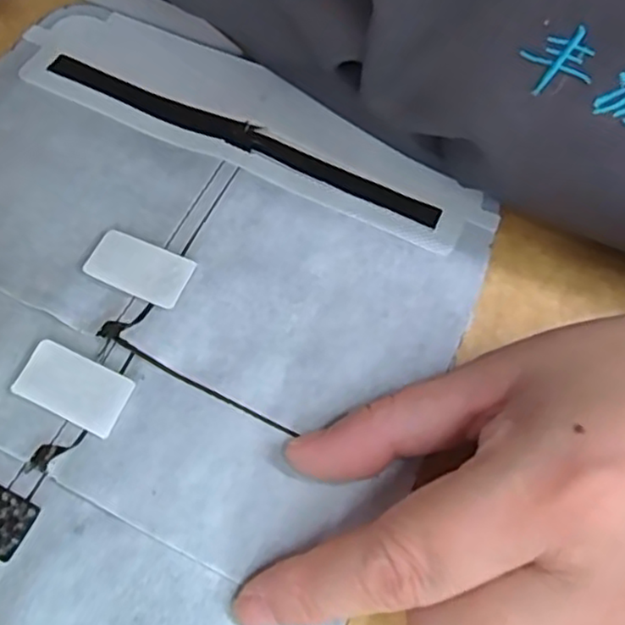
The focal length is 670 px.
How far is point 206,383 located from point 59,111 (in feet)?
0.397

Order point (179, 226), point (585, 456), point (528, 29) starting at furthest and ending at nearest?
point (179, 226)
point (528, 29)
point (585, 456)

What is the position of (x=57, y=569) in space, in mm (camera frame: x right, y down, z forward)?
(-68, 68, 172)

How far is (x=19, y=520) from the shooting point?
0.175 m

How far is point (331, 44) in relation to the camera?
202 millimetres

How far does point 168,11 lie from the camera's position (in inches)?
10.73

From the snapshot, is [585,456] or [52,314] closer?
[585,456]

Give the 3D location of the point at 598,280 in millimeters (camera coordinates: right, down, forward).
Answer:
(96, -11, 244)

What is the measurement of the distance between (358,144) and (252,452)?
125mm

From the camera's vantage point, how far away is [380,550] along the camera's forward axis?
0.155 m

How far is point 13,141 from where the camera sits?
9.00 inches

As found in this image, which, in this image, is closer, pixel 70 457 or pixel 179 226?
pixel 70 457

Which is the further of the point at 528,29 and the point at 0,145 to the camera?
the point at 0,145

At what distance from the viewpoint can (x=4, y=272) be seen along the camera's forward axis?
20.7 centimetres

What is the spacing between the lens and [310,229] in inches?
9.15

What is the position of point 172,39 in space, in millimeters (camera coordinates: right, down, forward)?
(-58, -112, 267)

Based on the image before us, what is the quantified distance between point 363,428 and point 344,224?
0.079 m

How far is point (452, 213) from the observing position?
0.243 m

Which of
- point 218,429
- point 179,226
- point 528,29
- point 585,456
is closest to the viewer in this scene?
point 585,456

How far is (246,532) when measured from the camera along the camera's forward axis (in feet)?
0.610

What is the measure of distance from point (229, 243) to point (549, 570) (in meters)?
0.132

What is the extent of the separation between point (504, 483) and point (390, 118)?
0.117 m

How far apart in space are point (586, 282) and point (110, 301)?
0.528 feet
